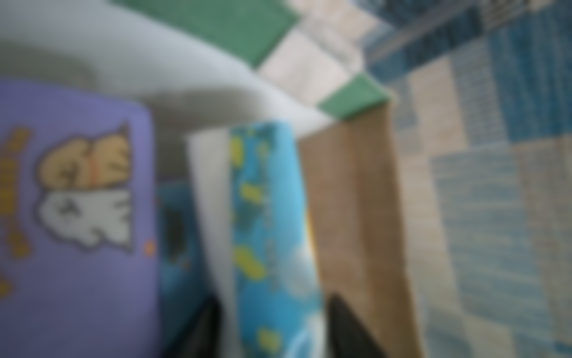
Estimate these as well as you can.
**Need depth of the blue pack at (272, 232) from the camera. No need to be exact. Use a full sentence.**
Seen from the camera, the blue pack at (272, 232) lies at a depth of 0.08 m.

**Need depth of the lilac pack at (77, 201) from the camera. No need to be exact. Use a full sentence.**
The z-distance from the camera to the lilac pack at (77, 201) is 0.06 m.

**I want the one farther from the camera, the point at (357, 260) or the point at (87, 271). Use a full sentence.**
Between the point at (357, 260) and the point at (87, 271), the more distant from the lens is the point at (357, 260).

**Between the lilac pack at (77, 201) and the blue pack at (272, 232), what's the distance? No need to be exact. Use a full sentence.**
A string stretched from the lilac pack at (77, 201) to the blue pack at (272, 232) would measure 0.06 m.

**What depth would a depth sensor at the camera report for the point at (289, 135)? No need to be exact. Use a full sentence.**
The point at (289, 135) sits 0.09 m from the camera.

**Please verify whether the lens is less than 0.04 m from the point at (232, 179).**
No

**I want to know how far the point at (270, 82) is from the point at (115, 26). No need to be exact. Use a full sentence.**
The Euclidean distance from the point at (270, 82) to the point at (115, 26) measures 0.06 m.

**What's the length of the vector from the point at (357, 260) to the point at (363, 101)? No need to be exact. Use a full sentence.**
The direct distance between the point at (357, 260) and the point at (363, 101) works out to 0.09 m.

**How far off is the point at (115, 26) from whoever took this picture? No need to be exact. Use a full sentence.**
The point at (115, 26) lies at roughly 0.07 m from the camera.

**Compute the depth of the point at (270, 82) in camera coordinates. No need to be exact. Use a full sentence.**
The z-distance from the camera to the point at (270, 82) is 0.10 m.

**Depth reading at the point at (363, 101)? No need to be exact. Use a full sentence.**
The point at (363, 101) appears at a camera distance of 0.11 m.

